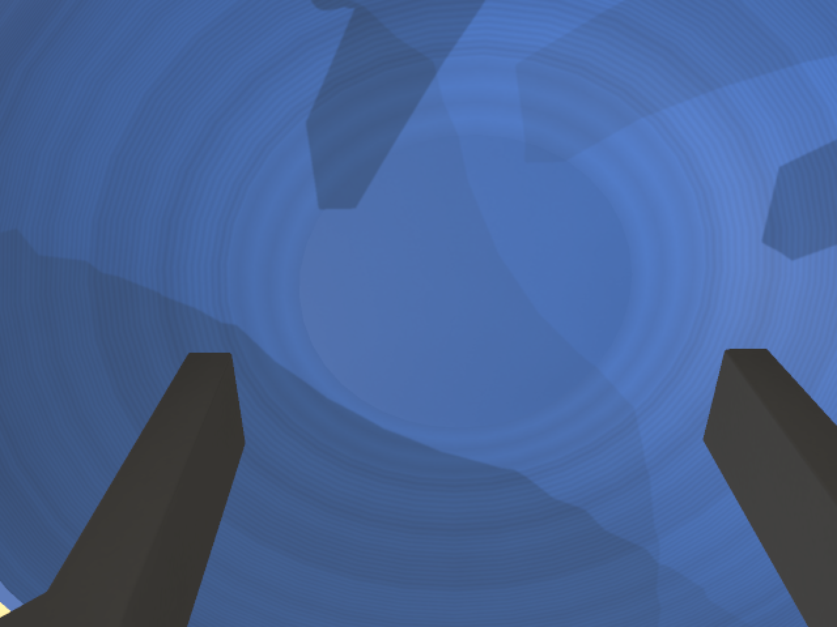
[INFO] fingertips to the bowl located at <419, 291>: 0.036 m
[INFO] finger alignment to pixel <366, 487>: 0.021 m left; 0.047 m down
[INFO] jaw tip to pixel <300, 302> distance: 0.047 m
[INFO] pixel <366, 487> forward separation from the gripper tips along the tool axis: 0.031 m
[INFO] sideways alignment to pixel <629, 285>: 0.034 m right
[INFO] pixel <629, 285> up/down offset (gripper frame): 0.002 m up
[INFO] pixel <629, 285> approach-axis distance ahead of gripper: 0.035 m
